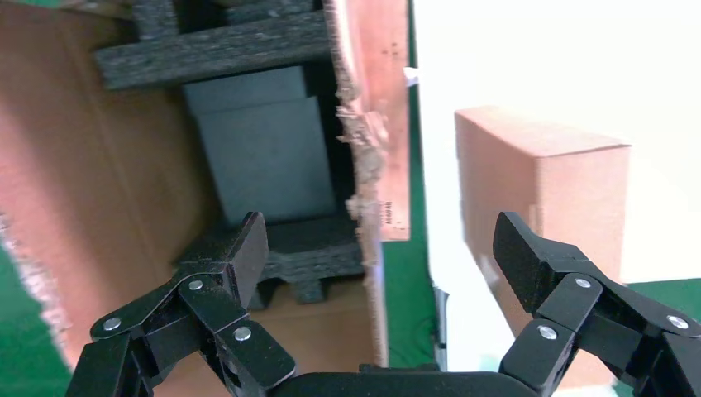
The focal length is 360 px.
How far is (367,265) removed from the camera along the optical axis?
0.283m

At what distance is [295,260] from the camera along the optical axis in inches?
17.42

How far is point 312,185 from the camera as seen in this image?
508 mm

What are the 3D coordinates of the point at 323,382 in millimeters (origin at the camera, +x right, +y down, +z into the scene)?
(-6, 36, 71)

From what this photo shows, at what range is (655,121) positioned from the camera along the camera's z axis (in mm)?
421

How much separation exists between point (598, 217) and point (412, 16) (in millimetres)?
298

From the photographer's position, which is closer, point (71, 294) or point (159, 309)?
point (159, 309)

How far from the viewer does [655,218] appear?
1.501 feet

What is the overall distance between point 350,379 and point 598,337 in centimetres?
7.7

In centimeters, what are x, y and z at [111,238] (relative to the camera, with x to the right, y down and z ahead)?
(-25.3, 3.8, 37.5)

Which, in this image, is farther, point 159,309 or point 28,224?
point 28,224

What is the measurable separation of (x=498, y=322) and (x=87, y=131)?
55.7 cm

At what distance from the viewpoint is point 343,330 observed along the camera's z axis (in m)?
0.442

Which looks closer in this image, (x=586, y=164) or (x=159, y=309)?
(x=159, y=309)

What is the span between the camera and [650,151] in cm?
43.3

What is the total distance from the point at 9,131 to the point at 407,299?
0.472 meters

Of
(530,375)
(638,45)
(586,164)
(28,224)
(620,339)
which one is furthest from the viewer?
(638,45)

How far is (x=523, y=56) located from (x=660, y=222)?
28.3 centimetres

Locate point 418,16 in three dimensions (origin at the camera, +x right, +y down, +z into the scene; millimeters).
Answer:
(75, -208, 399)

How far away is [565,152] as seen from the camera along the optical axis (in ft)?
0.662

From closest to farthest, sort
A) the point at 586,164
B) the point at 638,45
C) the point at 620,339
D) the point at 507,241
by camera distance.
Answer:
1. the point at 620,339
2. the point at 507,241
3. the point at 586,164
4. the point at 638,45

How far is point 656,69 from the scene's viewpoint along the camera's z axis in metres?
0.404
